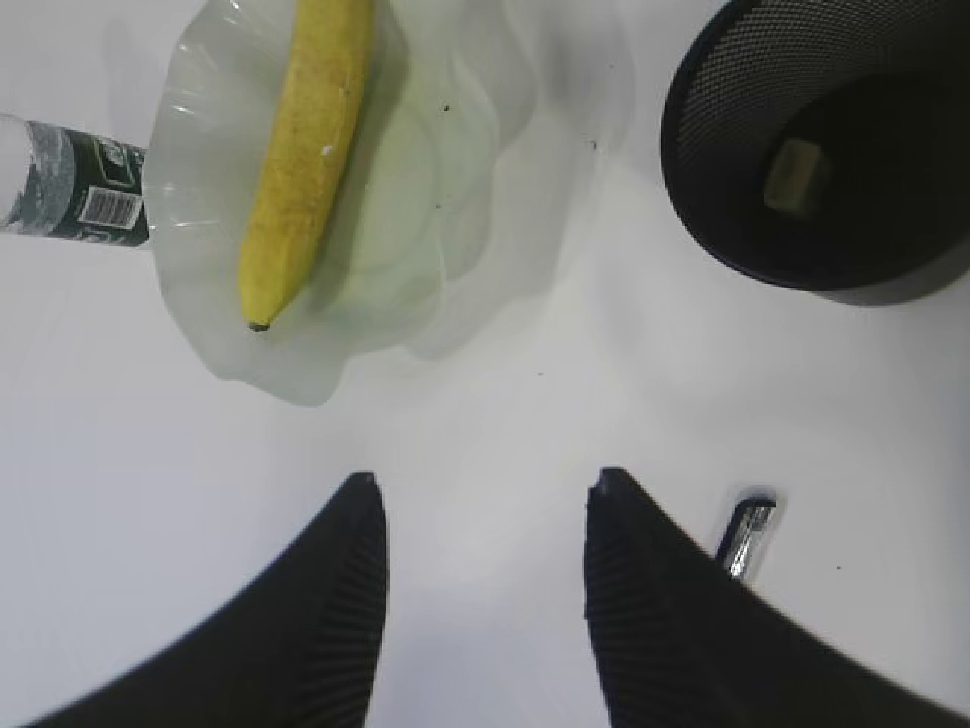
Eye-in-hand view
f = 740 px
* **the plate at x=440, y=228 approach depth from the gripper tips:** 25.4 cm.
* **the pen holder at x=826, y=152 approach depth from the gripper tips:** 16.4 cm.
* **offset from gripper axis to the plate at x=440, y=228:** 1.5 cm to the left, 2.9 cm down.
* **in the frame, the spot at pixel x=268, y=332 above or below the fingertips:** Above.
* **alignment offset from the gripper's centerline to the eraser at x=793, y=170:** 10.5 cm to the right, 2.1 cm up.
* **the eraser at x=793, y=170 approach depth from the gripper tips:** 14.2 cm.
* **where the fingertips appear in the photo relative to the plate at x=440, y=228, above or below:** Below.
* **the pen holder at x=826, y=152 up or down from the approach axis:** Up.
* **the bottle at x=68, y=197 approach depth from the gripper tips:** 29.9 cm.
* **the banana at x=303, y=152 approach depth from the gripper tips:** 27.5 cm.
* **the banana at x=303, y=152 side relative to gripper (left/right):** Left.
